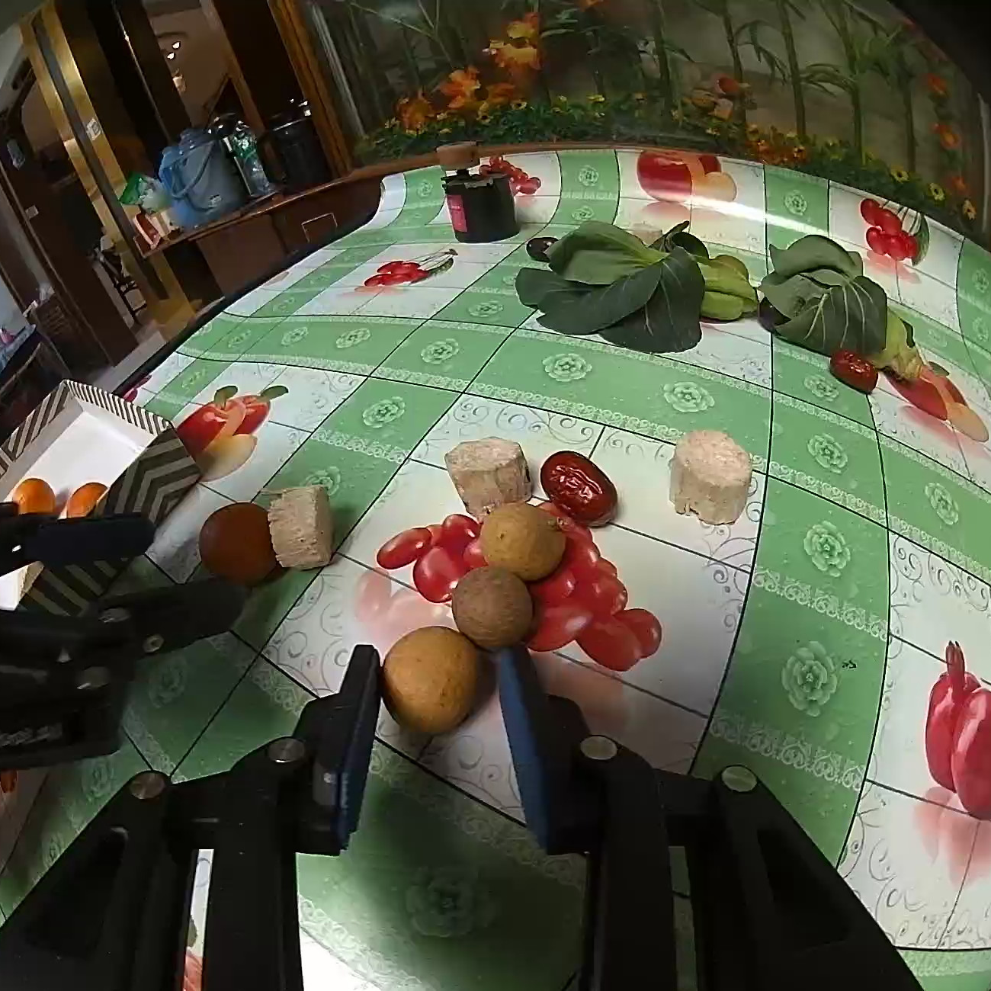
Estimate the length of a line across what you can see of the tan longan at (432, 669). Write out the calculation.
True span ≈ 2.7 cm
Edge pixels: (432, 626), (432, 733)
Span in pixels = 733 − 626 = 107 px
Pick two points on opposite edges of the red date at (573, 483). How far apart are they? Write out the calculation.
True span ≈ 2.8 cm
Edge pixels: (548, 457), (611, 521)
Span in pixels = √((611 − 548)² + (521 − 457)²) = 90 px
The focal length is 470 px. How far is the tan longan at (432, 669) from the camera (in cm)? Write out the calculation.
Distance from the camera = focal length × true span ÷ span in pixels = 470 × 2.7 ÷ 107 = 11.9 cm
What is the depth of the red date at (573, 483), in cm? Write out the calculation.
Distance from the camera = focal length × true span ÷ span in pixels = 470 × 2.8 ÷ 90 = 14.6 cm
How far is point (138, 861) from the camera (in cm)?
4.5
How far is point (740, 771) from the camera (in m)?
0.062
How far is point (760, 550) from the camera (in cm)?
12.7
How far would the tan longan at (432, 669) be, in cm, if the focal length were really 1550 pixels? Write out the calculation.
Distance from the camera = focal length × true span ÷ span in pixels = 1550 × 2.7 ÷ 107 = 39.1 cm
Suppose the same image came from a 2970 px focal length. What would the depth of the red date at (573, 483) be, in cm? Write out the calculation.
Distance from the camera = focal length × true span ÷ span in pixels = 2970 × 2.8 ÷ 90 = 92.4 cm
